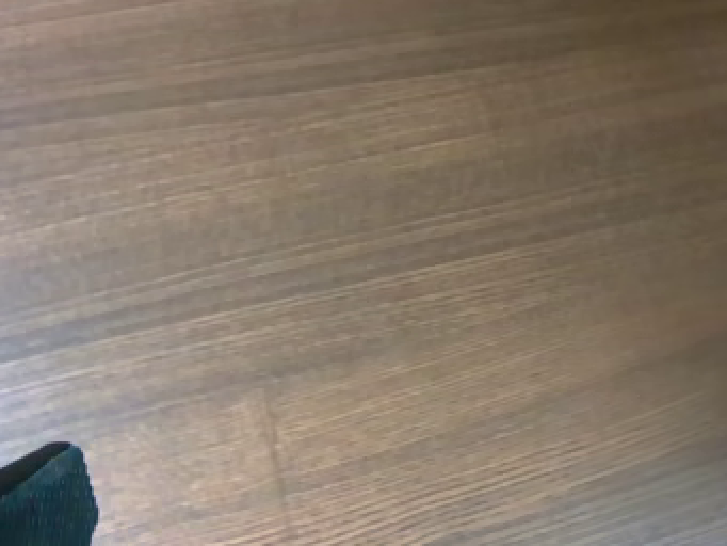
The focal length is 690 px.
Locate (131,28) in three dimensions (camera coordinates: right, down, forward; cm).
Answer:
(-13.9, -14.7, 42.1)

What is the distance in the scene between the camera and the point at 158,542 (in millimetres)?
356

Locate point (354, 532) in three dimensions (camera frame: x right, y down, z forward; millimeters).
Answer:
(-3, 130, 360)

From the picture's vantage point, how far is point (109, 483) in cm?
36.2

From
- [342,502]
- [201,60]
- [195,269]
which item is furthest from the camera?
[201,60]

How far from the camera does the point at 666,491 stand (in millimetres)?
369

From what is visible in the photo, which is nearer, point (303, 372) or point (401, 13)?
point (303, 372)

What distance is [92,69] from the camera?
1.357 feet

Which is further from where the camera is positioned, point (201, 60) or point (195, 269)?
point (201, 60)

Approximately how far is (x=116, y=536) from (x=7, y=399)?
0.289 ft

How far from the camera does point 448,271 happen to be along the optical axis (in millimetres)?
394

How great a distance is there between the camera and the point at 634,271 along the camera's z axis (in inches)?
15.67

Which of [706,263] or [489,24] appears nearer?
[706,263]

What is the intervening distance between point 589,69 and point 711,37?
0.309 ft

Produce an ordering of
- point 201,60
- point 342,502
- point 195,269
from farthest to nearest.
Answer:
1. point 201,60
2. point 195,269
3. point 342,502

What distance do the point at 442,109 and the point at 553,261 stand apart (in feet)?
0.37

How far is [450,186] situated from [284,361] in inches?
5.43

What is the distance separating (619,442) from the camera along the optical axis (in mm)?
375

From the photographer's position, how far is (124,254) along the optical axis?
0.39m

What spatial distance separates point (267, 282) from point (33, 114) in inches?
6.56

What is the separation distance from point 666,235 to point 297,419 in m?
0.24

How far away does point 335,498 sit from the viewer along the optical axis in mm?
364

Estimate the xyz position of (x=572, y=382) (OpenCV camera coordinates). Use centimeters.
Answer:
(11.7, 6.1, 38.1)
